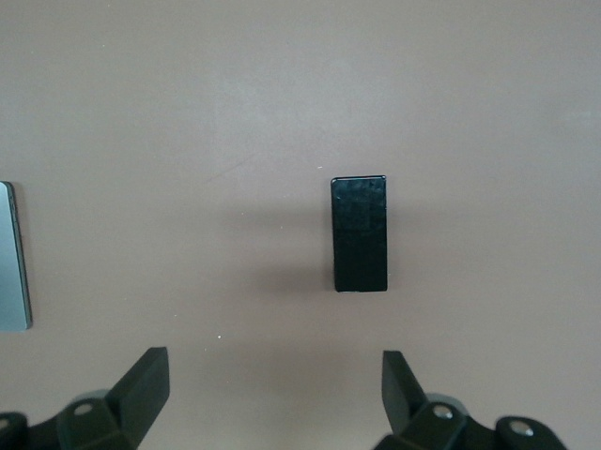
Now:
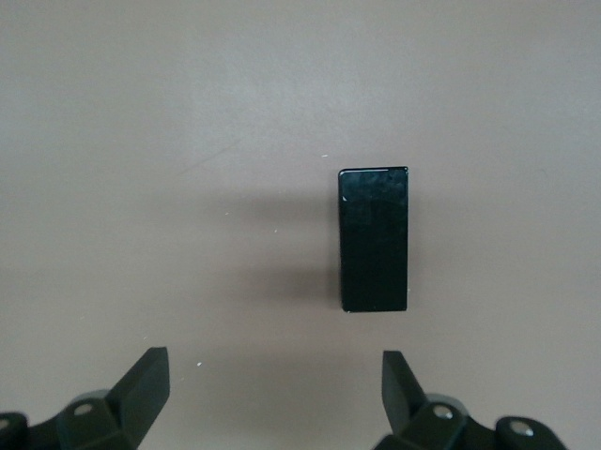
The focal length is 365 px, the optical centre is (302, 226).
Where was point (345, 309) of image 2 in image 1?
[337, 290]
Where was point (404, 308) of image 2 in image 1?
[384, 289]
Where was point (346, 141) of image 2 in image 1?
[337, 155]
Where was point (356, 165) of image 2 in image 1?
[344, 174]
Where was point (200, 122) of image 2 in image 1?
[221, 141]
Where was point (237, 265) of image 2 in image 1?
[250, 255]
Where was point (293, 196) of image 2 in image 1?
[295, 199]
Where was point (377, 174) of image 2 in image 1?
[361, 182]
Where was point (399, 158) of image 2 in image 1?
[379, 169]
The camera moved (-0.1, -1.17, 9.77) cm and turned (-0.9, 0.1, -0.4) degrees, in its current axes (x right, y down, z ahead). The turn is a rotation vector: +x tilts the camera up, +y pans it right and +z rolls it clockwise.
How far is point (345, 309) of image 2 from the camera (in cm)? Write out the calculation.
Match in image 1: (337, 290)
Lens distortion: small
Corrected for the turn = (337, 290) rotated by (0.9, -0.1, 0.4) degrees = (336, 284)
Parallax in y = 284 − 309 = -25 px
Pixels from centre = 284 − 226 = 58 px
Depth = (focal length × move down − pixels from centre × move ahead) ÷ parallax = (365 × (-1.17) − 58 × 9.77) ÷ (-25) = (-427.05 − 566.66) ÷ (-25) = -993.71 ÷ (-25) = 39.7 cm
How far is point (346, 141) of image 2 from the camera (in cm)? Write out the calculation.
Match in image 1: (337, 155)
Lens distortion: small
Corrected for the turn = (337, 155) rotated by (0.9, -0.1, 0.4) degrees = (337, 149)
Parallax in x = 337 − 346 = -9 px, too small to triangulate
Depth ≈ 37.2 cm
